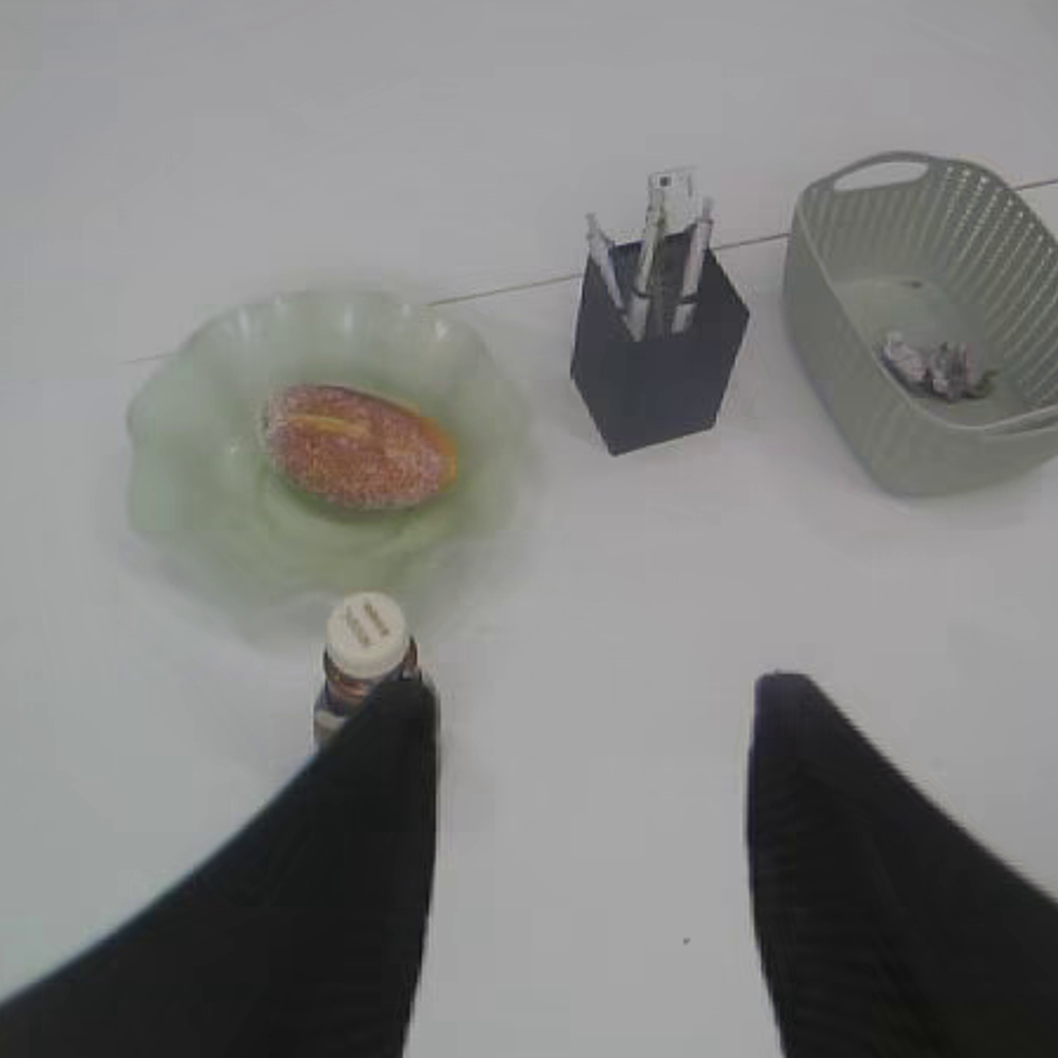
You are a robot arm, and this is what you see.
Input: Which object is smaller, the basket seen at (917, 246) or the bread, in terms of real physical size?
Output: The bread
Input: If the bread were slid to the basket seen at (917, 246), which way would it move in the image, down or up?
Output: Up
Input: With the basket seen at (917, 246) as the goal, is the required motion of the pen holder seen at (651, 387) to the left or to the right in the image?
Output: Right
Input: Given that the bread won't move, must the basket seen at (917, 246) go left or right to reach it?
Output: Left
